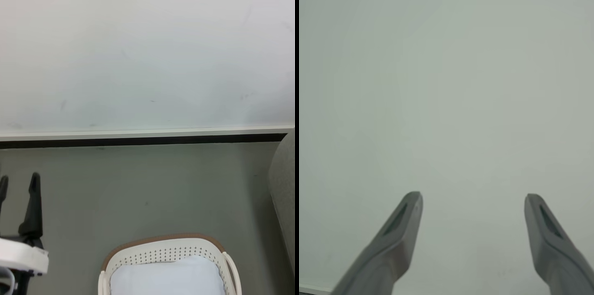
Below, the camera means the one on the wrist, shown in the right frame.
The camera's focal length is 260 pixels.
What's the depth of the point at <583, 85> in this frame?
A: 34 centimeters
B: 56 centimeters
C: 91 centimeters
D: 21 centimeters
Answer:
B
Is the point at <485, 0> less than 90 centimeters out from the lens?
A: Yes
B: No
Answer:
A
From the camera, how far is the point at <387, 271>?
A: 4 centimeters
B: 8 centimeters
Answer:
B
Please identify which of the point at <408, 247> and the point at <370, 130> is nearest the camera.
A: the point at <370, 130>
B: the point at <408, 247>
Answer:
B
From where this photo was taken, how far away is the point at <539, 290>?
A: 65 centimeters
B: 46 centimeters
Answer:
A
